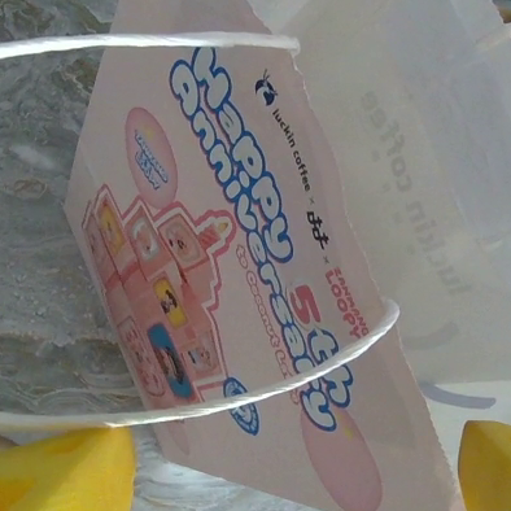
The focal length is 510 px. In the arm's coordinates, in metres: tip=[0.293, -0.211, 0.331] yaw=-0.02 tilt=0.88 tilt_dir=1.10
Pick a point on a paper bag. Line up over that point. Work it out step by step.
Paper bag: at (387, 143)
Spot straight below the gripper: (92, 432)
Gap right in the image ≈ 0.095 m
Gap up in the image ≈ 0.136 m
Image right, in the arm's axes = (cos(yaw), sin(yaw)) = (cos(-0.02), sin(-0.02)) = (1.000, -0.020)
Image up, in the arm's axes = (-sin(yaw), cos(yaw)) = (0.020, 1.000)
Move = gap right × image right + gap up × image up = 0.095 × (1.000, -0.020) + 0.136 × (0.020, 1.000) = (0.098, 0.134) m
Goal = tip + move = (0.293, -0.211) + (0.098, 0.134) = (0.391, -0.077) m
Distance to move = √(0.098² + 0.134²) = 0.166 m
Lined up already (within 0.02 m)? 0.166 ≥ 0.02, so no
